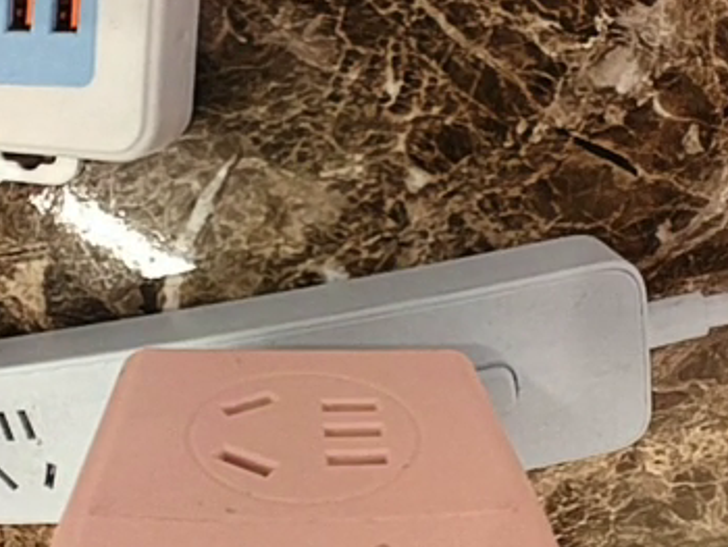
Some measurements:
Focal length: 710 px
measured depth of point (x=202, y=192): 6 in
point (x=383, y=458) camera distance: 4 in
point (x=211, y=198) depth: 6 in
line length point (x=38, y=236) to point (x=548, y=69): 5 in
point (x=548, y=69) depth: 6 in
